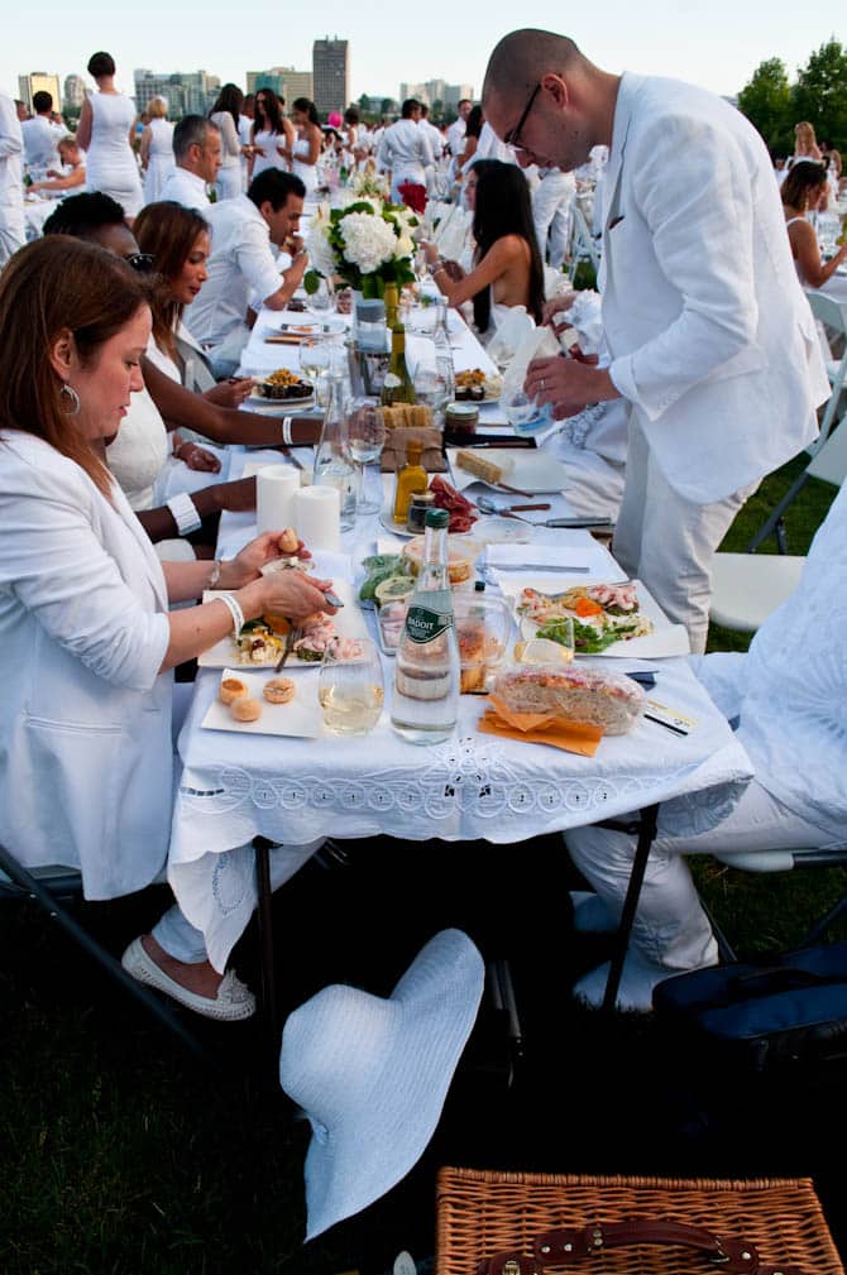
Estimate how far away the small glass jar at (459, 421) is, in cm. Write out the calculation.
Endpoints: (461, 402), (461, 446)
Physical size ≈ 13.7 cm
Apparent size = 446 - 402 = 44 px
Focal length ≈ 960 px
Distance = focal length × physical size / apparent size = 960 × 13.7 / 44 = 298.9 cm
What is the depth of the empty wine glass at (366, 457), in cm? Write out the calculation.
Endpoints: (365, 400), (365, 514)
Physical size ≈ 31.2 cm
Apparent size = 514 - 400 = 114 px
Distance = focal length × physical size / apparent size = 960 × 31.2 / 114 = 262.7 cm
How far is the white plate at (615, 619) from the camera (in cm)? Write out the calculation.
Endpoints: (520, 630), (685, 631)
Physical size ≈ 31.1 cm
Apparent size = √((685 - 520)² + (631 - 630)²) = 165 px
Distance = focal length × physical size / apparent size = 960 × 31.1 / 165 = 180.9 cm
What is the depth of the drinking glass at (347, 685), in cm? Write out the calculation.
Endpoints: (350, 638), (350, 735)
Physical size ≈ 15.5 cm
Apparent size = 735 - 638 = 97 px
Distance = focal length × physical size / apparent size = 960 × 15.5 / 97 = 153.4 cm
